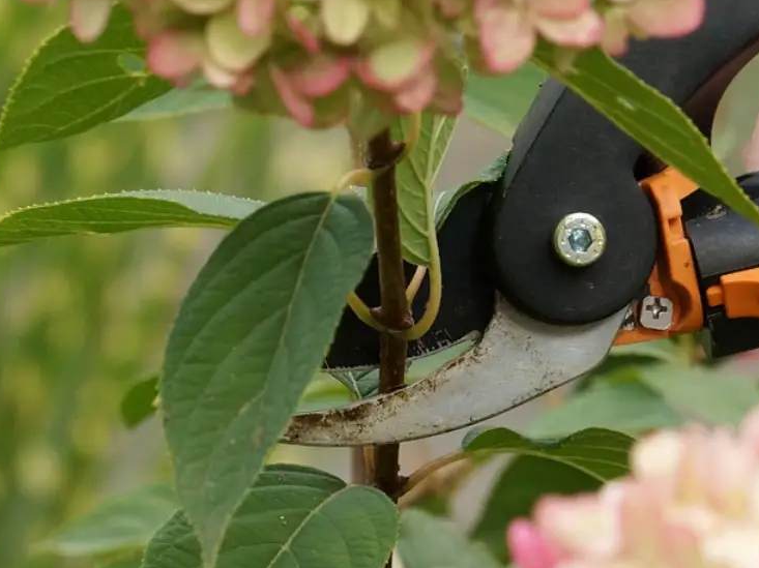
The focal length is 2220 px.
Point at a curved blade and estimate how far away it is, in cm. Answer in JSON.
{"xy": [468, 383], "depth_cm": 40.3}
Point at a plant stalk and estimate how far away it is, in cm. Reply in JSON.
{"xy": [390, 379], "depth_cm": 39.1}
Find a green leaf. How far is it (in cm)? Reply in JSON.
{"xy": [254, 345], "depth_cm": 34.0}
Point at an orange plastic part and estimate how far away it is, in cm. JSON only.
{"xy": [683, 280], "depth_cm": 41.4}
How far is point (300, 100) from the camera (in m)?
0.31
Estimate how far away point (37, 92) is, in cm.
36.1
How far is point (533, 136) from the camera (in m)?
0.40
